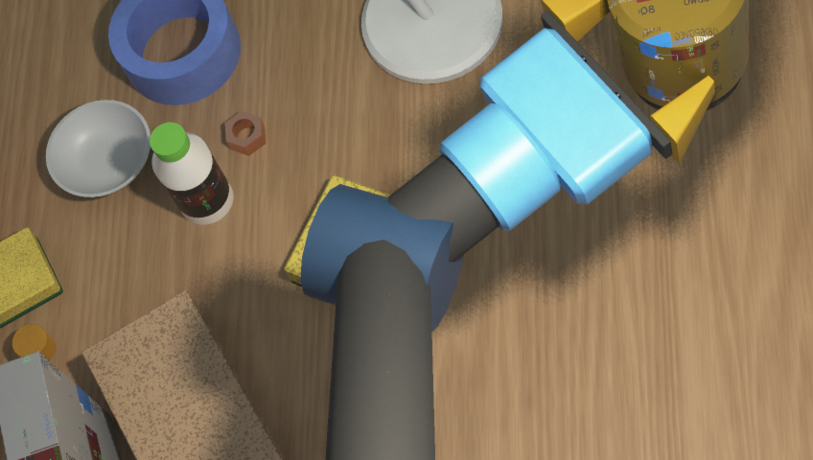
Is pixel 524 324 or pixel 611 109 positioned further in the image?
pixel 524 324

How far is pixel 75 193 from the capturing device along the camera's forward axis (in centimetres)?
131.7

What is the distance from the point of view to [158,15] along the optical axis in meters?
1.392

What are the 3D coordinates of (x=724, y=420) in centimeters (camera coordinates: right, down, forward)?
(24.8, 14.8, 117.6)

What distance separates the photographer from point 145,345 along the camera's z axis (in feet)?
4.037

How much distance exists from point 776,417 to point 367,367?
1.570 feet

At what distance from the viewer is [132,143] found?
1.353 meters

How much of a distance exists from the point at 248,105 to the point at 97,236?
0.178m

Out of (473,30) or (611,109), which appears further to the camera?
(473,30)

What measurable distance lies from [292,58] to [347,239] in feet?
1.576

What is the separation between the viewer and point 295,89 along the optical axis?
53.42 inches

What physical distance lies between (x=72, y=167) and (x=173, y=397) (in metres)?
0.262

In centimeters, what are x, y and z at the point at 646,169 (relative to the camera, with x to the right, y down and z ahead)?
(20.3, -5.1, 127.3)

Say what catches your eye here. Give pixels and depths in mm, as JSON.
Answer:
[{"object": "nut", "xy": [243, 124], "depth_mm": 1341}, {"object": "cylinder", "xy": [33, 341], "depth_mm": 1268}]

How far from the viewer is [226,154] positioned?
1340mm

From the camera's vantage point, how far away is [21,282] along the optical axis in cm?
129.2

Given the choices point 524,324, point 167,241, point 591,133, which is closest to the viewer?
point 591,133

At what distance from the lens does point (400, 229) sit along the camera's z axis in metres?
0.920
